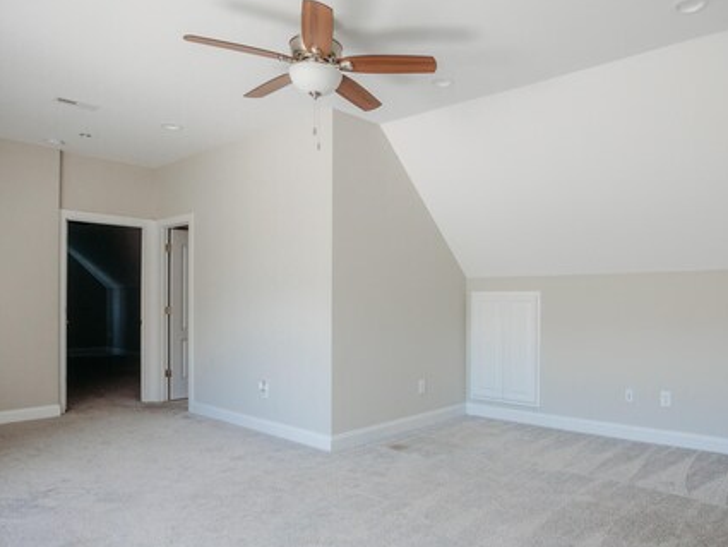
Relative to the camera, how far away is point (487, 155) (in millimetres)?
4271

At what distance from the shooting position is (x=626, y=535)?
8.61 ft

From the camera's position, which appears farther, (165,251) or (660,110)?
(165,251)

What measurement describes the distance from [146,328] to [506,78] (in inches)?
184

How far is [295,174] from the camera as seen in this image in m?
4.66

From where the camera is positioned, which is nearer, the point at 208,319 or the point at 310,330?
the point at 310,330

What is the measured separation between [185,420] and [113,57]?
3.23 m

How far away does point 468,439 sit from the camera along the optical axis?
4509mm

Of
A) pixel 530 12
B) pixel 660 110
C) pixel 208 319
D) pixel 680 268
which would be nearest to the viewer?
pixel 530 12

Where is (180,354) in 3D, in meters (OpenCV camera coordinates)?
(-2.01, 0.90, 6.58)

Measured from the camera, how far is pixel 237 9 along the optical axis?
115 inches

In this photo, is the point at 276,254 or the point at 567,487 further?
the point at 276,254

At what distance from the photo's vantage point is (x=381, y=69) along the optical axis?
275cm

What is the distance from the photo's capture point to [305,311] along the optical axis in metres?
4.52

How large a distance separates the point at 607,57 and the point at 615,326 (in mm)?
2280

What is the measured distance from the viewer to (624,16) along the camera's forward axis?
8.82 ft

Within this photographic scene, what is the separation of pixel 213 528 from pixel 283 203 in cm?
261

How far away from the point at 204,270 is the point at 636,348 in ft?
13.3

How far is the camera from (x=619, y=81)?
10.7 feet

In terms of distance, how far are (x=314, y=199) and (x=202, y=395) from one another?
7.99ft

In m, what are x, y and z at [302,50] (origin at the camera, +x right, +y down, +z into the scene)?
(-0.28, -1.04, 2.68)

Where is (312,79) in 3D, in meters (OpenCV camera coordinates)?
(-0.24, -0.93, 2.75)

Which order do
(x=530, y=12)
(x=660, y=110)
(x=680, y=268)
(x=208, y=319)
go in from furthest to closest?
(x=208, y=319) → (x=680, y=268) → (x=660, y=110) → (x=530, y=12)
